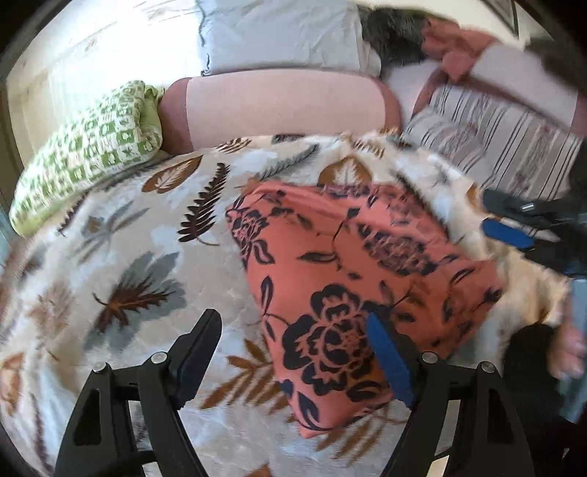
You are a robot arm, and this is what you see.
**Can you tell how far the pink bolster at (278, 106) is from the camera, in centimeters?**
Around 54.0 centimeters.

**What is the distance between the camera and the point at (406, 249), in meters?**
Around 0.205 meters.

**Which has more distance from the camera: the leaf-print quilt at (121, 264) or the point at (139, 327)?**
The leaf-print quilt at (121, 264).

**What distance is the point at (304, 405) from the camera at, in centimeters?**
Around 11.2 centimeters.

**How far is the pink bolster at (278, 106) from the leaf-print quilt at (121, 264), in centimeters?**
Around 55.3 centimeters.

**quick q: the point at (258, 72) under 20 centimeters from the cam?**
No.

